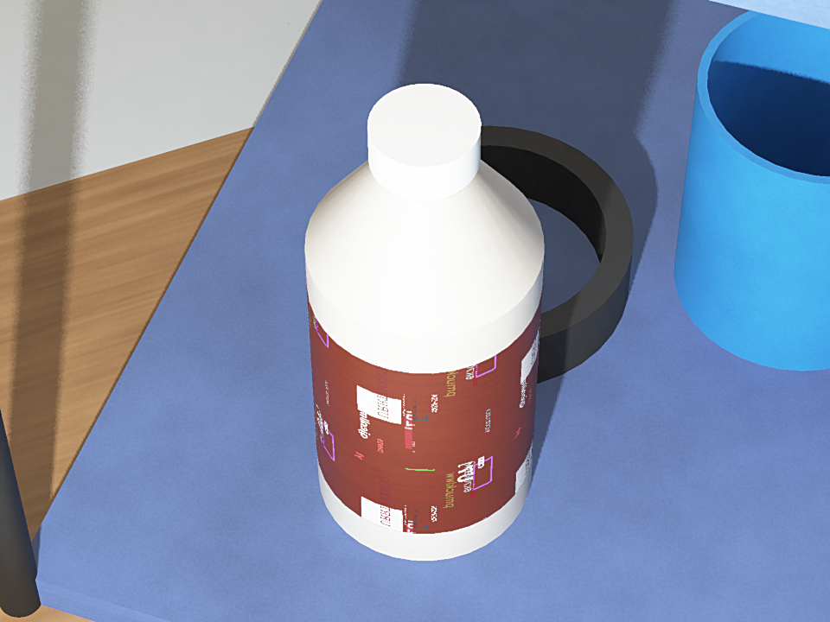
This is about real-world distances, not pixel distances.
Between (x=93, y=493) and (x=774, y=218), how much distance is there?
0.746ft

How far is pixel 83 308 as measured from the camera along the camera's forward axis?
832 millimetres

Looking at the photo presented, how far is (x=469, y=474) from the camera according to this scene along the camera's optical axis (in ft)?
2.358

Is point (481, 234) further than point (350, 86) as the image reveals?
No

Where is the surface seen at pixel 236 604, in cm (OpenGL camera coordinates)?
(-5.4, -8.9, -74.1)

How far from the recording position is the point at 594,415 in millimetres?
785

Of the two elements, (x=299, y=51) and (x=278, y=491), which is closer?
(x=278, y=491)

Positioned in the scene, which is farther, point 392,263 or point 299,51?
point 299,51

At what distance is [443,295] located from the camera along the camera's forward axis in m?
0.660

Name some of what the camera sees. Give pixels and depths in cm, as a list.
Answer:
- bottle (424, 334): 66.3 cm

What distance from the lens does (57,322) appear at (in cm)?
82.8

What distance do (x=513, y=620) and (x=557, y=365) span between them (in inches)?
3.68

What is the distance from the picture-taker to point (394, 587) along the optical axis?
745 millimetres

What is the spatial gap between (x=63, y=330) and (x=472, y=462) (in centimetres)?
17.9

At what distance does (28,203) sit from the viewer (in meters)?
0.861

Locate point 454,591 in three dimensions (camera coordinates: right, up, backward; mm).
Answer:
(12, -85, -744)

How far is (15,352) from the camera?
82.0 centimetres

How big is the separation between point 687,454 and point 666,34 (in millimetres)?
187
